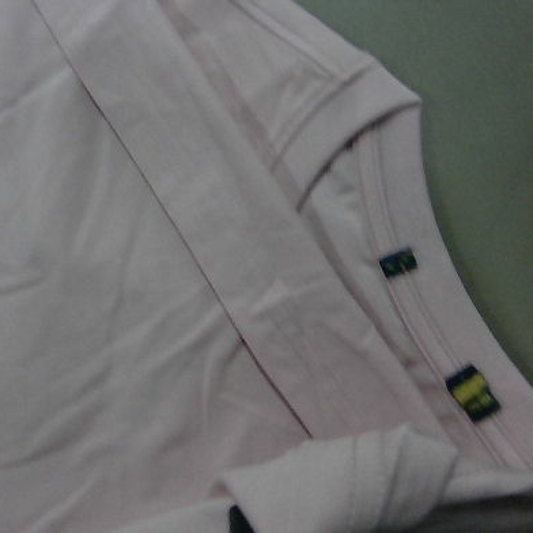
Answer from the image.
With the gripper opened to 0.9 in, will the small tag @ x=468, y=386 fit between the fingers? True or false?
True
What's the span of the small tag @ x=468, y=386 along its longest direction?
Around 0.018 m
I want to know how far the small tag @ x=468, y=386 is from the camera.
Around 0.218 m
